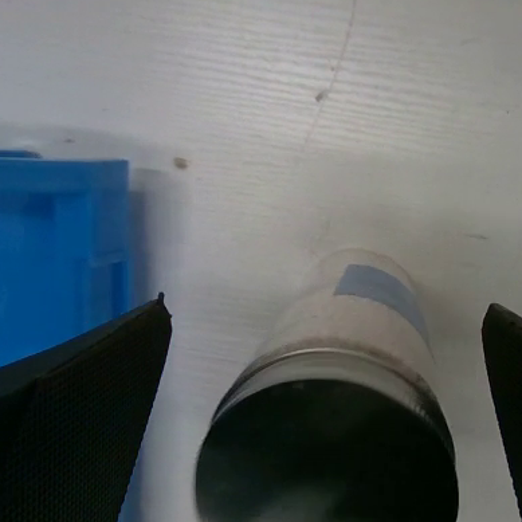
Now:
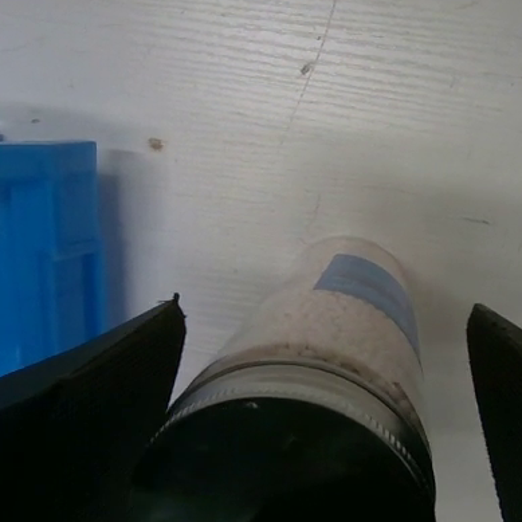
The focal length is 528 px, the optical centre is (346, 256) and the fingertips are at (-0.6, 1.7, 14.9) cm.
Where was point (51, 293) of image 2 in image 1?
[86, 298]
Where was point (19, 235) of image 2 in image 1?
[61, 243]
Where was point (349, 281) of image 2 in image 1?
[365, 286]
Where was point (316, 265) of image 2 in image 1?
[331, 274]
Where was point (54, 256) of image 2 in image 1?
[91, 264]
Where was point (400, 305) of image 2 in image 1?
[412, 308]
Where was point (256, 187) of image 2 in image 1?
[273, 203]
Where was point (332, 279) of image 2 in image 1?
[349, 285]
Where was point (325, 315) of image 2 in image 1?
[348, 315]
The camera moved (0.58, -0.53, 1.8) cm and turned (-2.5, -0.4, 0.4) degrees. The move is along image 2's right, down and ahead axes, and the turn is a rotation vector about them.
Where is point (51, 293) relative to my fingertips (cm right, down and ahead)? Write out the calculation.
Same point in image 1: (86, 298)
Lens distortion: small
Without the rotation = (86, 298) rotated by (2.5, 0.4, -0.4) degrees = (91, 277)
Shift in x = 91 - 51 = 40 px
Pixels from centre = 91 - 346 = -255 px
Depth = (focal length · move right - pixels from centre · move ahead) / shift = (528 · 0.58 - (-255) · 1.8) / 40 = (306.24 - (-459)) / 40 = 765.24 / 40 = 19.1 cm
Right of the camera = (x - centre x) · depth / focal length = (51 - 346) · 19.1 / 528 = -10.7 cm
Down from the camera = (y - centre y) · depth / focal length = (293 - 256) · 19.1 / 528 = 1.3 cm
Offset = (right, down, depth) - fingertips = (-10.7, 1.3, 19.1) - (-0.6, 1.7, 14.9) = (-10.1, -0.4, 4.2) cm
Between the fingers? no
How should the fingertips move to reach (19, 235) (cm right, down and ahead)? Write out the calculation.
Same point in image 1: (61, 243)
Lens distortion: small
Without the rotation = (61, 243) rotated by (2.5, 0.4, -0.4) degrees = (65, 222)
Shift in x = 65 - 19 = 46 px
Pixels from centre = 65 - 346 = -281 px
Depth = (focal length · move right - pixels from centre · move ahead) / shift = (528 · 0.58 - (-281) · 1.8) / 46 = (306.24 - (-505.8)) / 46 = 812.04 / 46 = 17.7 cm
Right of the camera = (x - centre x) · depth / focal length = (19 - 346) · 17.7 / 528 = -11.0 cm
Down from the camera = (y - centre y) · depth / focal length = (235 - 256) · 17.7 / 528 = -0.7 cm
Offset = (right, down, depth) - fingertips = (-11.0, -0.7, 17.7) - (-0.6, 1.7, 14.9) = (-10.4, -2.4, 2.8) cm
Between the fingers? no
